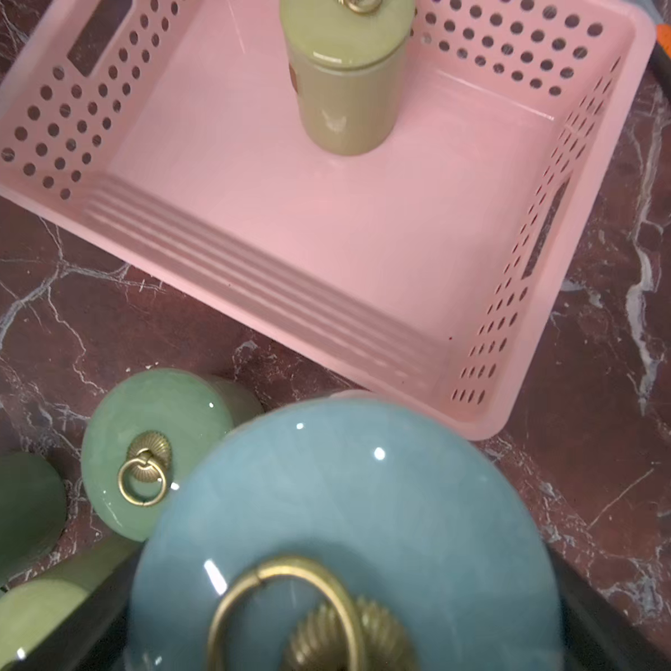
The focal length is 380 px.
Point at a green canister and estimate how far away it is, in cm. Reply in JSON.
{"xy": [344, 36], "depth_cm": 21.3}
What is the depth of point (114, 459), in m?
0.18
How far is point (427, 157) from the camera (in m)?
0.30
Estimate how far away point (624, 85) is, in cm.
21.3
